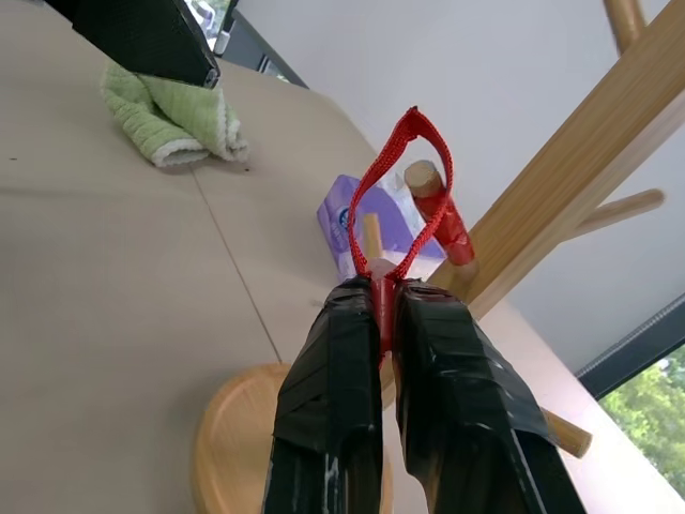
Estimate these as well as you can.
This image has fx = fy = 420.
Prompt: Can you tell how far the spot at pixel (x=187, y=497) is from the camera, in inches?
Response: 8.4 in

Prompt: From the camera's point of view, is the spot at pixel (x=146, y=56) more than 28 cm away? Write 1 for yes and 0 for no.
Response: 0

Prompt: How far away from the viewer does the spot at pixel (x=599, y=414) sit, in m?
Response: 0.503 m

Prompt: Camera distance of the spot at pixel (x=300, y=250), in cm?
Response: 41.6 cm

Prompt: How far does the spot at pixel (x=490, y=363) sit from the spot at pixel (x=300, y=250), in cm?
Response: 35.7 cm

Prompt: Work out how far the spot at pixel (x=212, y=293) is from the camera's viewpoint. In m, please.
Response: 0.318 m

